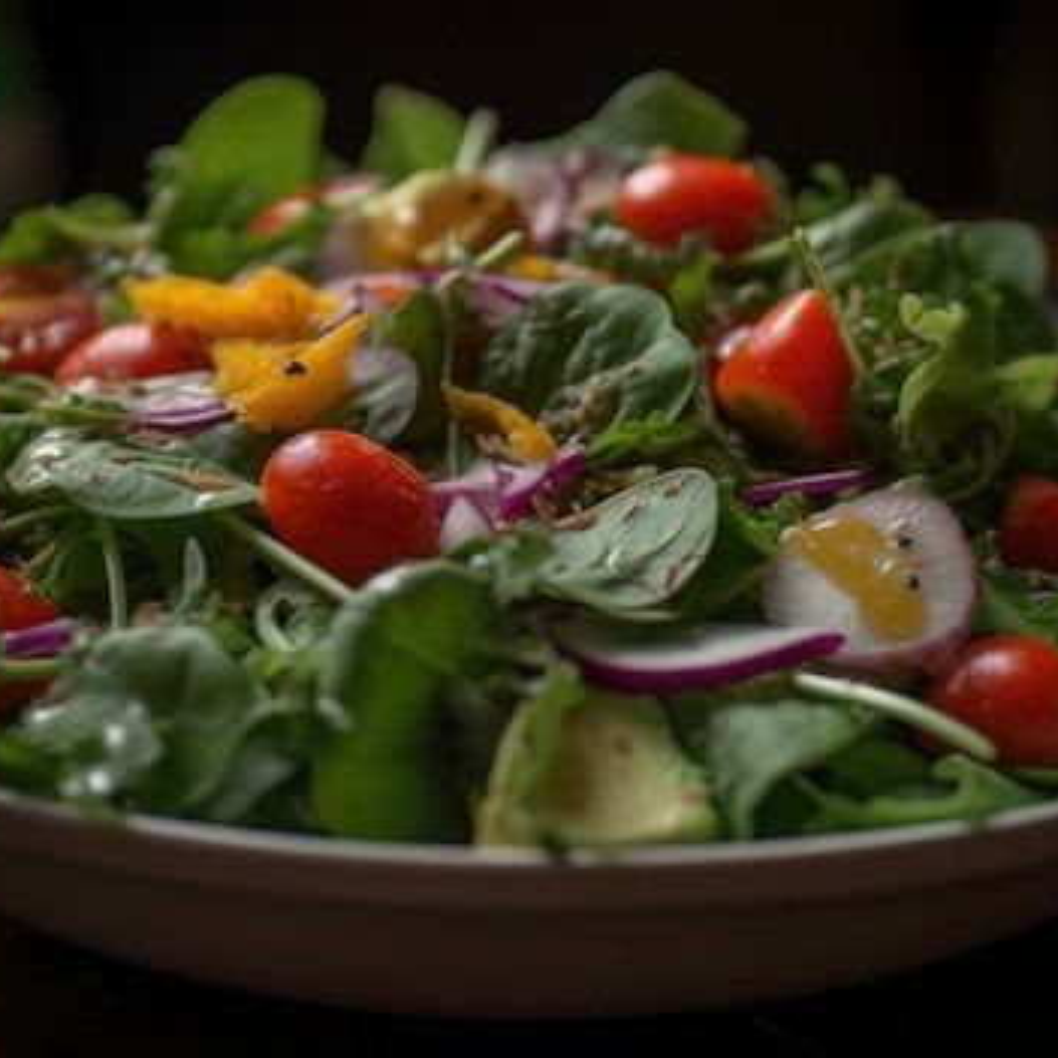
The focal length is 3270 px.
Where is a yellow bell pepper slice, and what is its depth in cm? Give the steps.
Location: (233, 305)
Edge pixels: (125, 293), (342, 305)
Apparent size = sqrt((342 - 125)**2 + (305 - 293)**2) = 217 px
Actual size ~ 4.0 cm
Distance = focal length * actual size / apparent size = 3270 * 4.0 / 217 = 60.3 cm
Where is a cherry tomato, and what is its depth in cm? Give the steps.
Location: (348, 504)
Edge pixels: (266, 465), (435, 544)
Apparent size = sqrt((435 - 266)**2 + (544 - 465)**2) = 187 px
Actual size ~ 3.0 cm
Distance = focal length * actual size / apparent size = 3270 * 3.0 / 187 = 52.5 cm
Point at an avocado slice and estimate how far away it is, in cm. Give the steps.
Location: (595, 779)
Edge pixels: (489, 776), (709, 785)
Apparent size = sqrt((709 - 489)**2 + (785 - 776)**2) = 220 px
Actual size ~ 3.2 cm
Distance = focal length * actual size / apparent size = 3270 * 3.2 / 220 = 47.6 cm
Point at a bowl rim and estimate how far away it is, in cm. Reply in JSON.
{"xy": [592, 872], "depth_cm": 44.6}
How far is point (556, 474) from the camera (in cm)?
55.5
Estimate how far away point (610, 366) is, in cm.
59.2
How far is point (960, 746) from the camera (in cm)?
49.1
